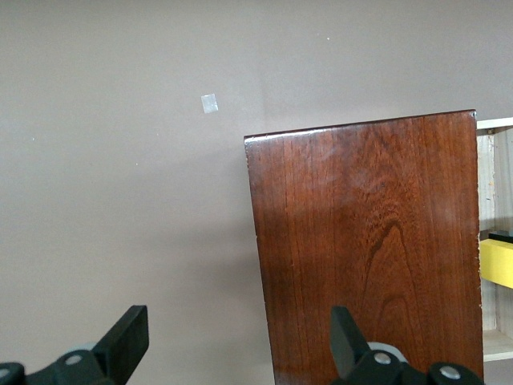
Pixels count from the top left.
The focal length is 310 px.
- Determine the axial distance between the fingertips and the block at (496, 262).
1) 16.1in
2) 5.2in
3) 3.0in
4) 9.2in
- 4) 9.2in
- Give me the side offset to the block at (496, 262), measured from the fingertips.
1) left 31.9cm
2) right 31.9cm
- 2) right 31.9cm
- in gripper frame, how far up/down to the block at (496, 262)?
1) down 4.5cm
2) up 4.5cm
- 1) down 4.5cm
